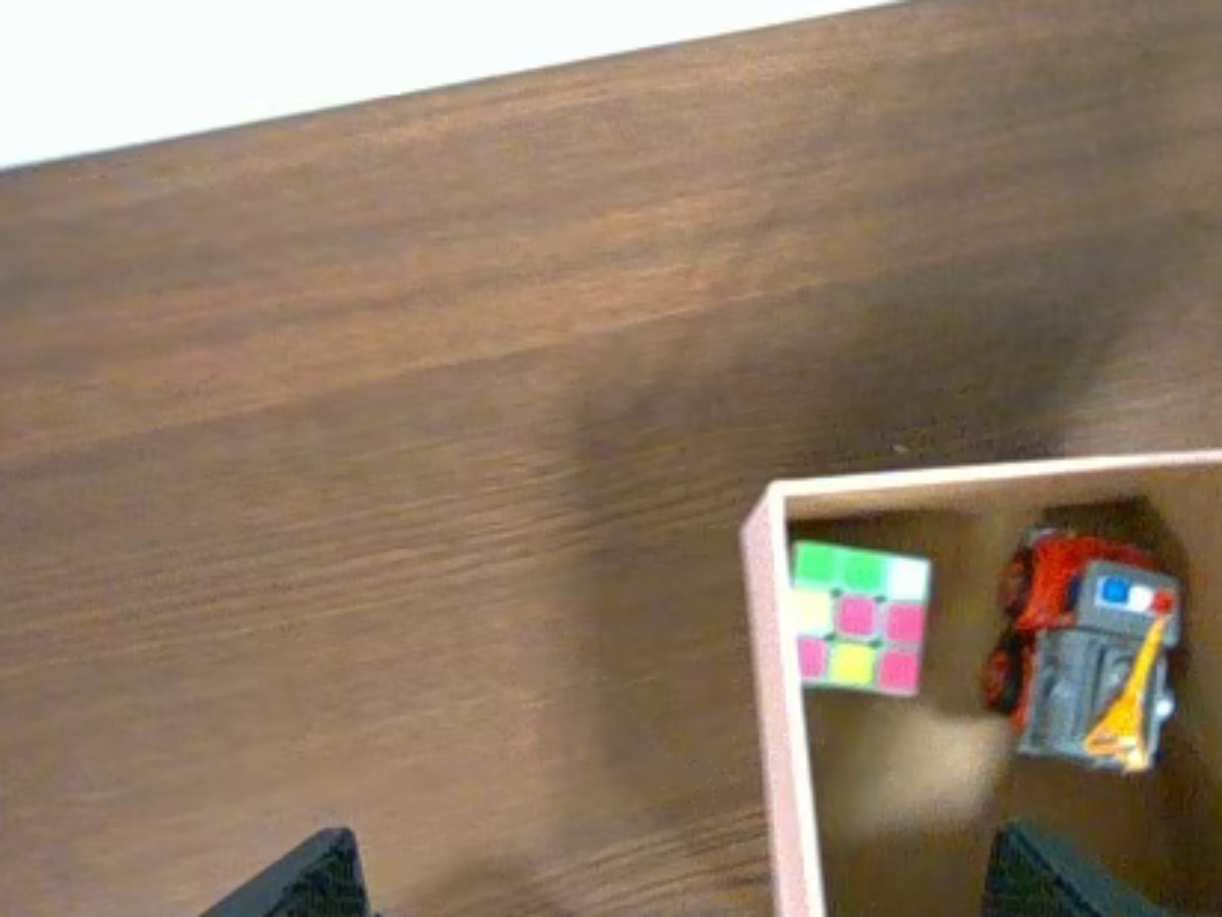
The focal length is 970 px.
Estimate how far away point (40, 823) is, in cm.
41.6
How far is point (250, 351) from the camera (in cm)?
45.7
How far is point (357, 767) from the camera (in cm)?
42.6
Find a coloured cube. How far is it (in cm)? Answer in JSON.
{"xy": [858, 589], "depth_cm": 39.1}
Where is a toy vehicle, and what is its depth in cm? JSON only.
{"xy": [1090, 595], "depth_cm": 38.5}
